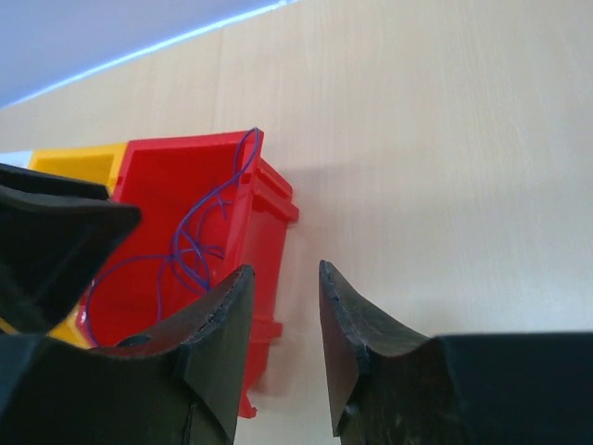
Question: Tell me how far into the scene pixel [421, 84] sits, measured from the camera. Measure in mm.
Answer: Approx. 287 mm.

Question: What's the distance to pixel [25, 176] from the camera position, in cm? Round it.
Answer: Approx. 18 cm.

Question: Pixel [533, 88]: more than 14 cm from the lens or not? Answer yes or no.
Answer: Yes.

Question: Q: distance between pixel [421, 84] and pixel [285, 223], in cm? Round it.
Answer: Approx. 15 cm.

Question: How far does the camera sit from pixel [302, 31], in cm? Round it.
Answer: Approx. 35 cm.

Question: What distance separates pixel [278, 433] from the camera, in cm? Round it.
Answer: Approx. 25 cm.

